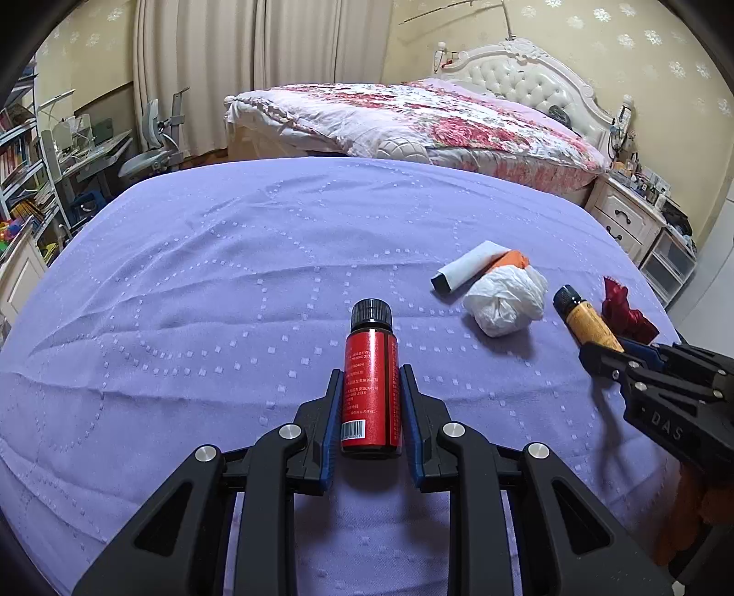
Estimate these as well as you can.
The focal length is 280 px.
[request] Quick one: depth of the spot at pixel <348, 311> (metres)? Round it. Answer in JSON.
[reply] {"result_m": 0.16}
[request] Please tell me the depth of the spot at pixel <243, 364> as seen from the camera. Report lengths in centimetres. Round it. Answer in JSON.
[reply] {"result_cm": 13}
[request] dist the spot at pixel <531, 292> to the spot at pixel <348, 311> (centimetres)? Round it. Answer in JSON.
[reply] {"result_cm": 11}
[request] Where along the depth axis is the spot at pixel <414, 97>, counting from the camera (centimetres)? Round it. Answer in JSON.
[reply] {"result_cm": 106}
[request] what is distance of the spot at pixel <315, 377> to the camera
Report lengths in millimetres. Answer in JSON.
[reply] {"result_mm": 133}
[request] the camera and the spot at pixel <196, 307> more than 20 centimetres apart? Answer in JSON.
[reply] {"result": false}
